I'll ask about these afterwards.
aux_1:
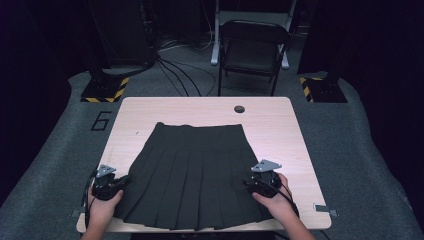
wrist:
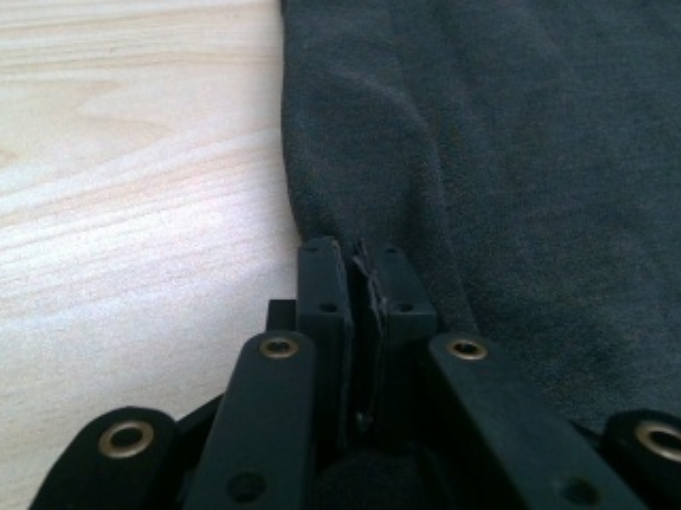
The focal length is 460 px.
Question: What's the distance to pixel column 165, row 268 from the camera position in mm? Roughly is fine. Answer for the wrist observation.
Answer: Estimated at 114 mm.

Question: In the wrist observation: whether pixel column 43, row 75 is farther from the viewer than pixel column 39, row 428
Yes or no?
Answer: yes

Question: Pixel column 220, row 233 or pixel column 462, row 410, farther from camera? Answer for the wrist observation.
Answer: My answer is pixel column 220, row 233.

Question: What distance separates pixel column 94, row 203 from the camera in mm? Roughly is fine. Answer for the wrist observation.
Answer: I'd say 119 mm.

